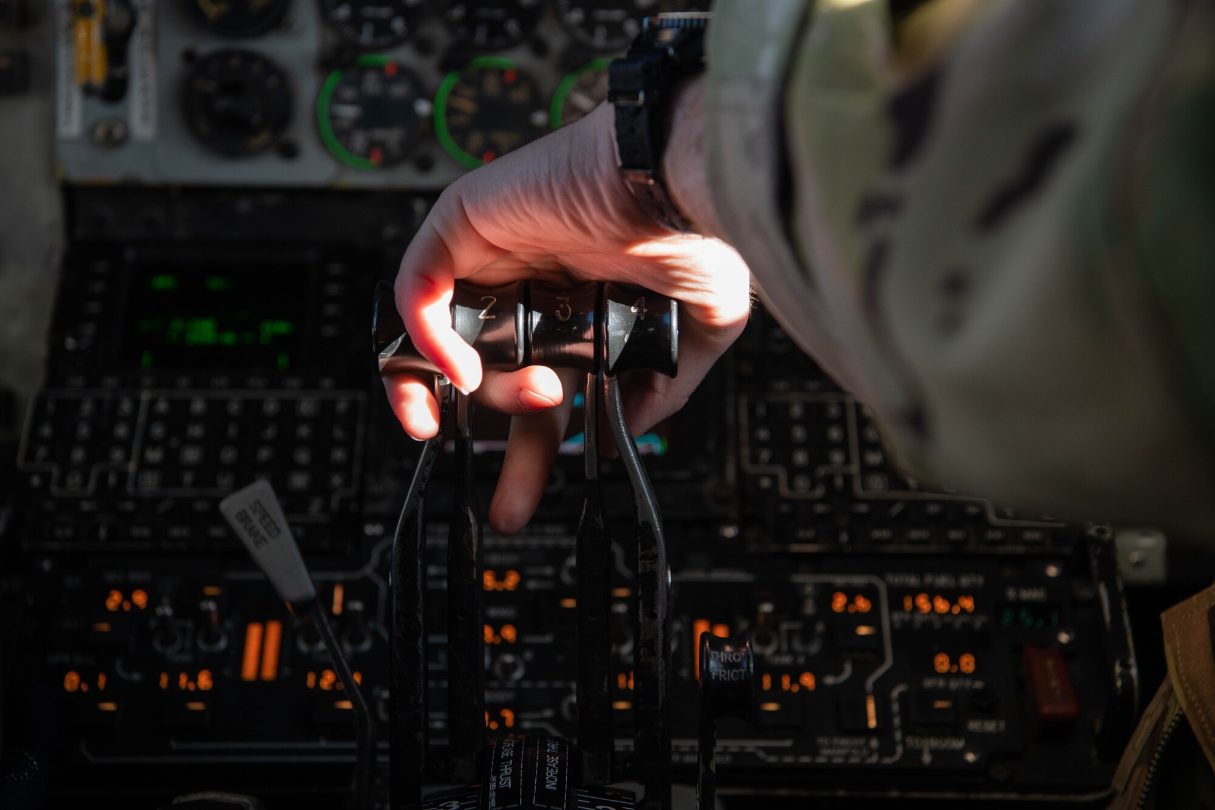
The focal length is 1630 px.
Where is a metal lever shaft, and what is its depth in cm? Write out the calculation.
Location: (593, 610)
Edges: (593, 374), (596, 782)
Apparent size = √((596 - 593)² + (782 - 374)²) = 408 px
Actual size ≈ 15.4 cm
Depth = focal length · actual size / apparent size = 1630 · 15.4 / 408 = 61.5 cm
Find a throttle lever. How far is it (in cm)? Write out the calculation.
Location: (602, 354)
Edges: (533, 281), (584, 781)
Apparent size = √((584 - 533)² + (781 - 281)²) = 503 px
Actual size ≈ 18.9 cm
Depth = focal length · actual size / apparent size = 1630 · 18.9 / 503 = 61.2 cm
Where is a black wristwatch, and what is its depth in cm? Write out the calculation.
Location: (651, 105)
Edges: (646, 212), (663, 15)
Apparent size = √((663 - 646)² + (212 - 15)²) = 198 px
Actual size ≈ 6.9 cm
Depth = focal length · actual size / apparent size = 1630 · 6.9 / 198 = 56.8 cm
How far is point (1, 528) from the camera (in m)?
0.901
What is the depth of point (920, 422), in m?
0.433
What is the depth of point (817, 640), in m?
0.895
